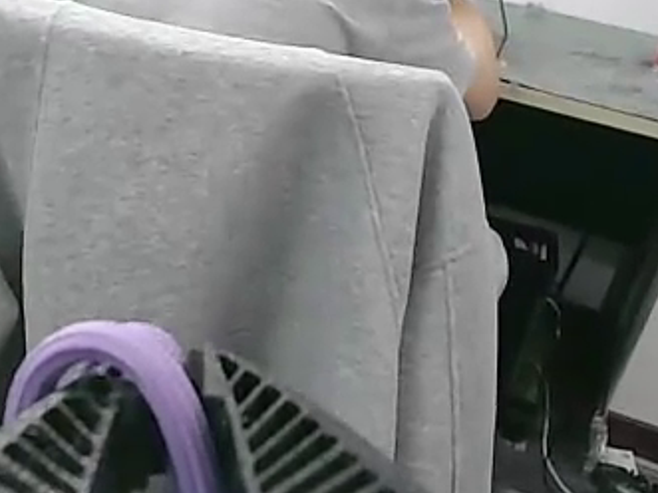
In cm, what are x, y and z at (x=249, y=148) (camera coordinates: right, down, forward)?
(-4.3, -5.4, 48.8)

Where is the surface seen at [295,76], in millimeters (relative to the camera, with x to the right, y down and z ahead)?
(-18, -90, 475)

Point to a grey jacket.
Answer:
(108, 195)

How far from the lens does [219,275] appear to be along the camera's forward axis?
52.1 cm

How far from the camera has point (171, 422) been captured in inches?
4.97

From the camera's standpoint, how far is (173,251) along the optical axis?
513 millimetres

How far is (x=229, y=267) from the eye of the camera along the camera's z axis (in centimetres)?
52.0

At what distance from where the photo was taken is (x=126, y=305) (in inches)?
20.83

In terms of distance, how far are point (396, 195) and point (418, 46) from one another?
0.645 ft

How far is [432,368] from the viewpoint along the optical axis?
542 mm

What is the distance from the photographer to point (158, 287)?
522 millimetres

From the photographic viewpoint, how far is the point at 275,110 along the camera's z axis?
1.577ft
